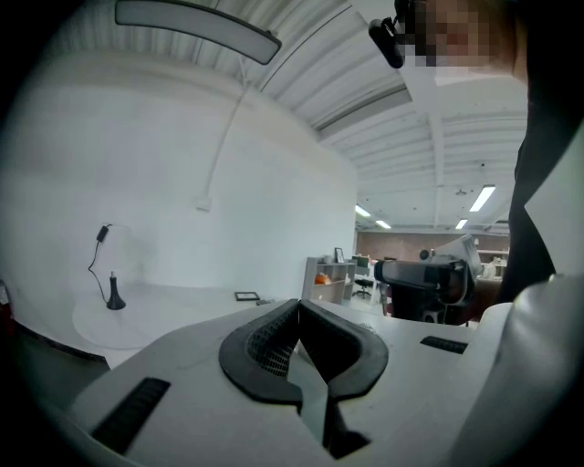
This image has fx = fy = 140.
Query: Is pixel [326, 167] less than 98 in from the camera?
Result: Yes
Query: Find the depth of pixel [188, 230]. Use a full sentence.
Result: The z-distance from the camera to pixel [188, 230] is 30.4 in.
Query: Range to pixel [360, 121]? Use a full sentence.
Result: The depth at pixel [360, 121] is 43.5 in.
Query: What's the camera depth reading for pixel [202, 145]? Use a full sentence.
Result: The depth of pixel [202, 145] is 30.6 in.
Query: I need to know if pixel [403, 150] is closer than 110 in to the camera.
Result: Yes
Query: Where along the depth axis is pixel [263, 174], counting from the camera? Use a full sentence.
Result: The image puts pixel [263, 174] at a depth of 42.8 in.
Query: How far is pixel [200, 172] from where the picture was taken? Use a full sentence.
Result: From where the picture was taken, pixel [200, 172] is about 31.3 in away.
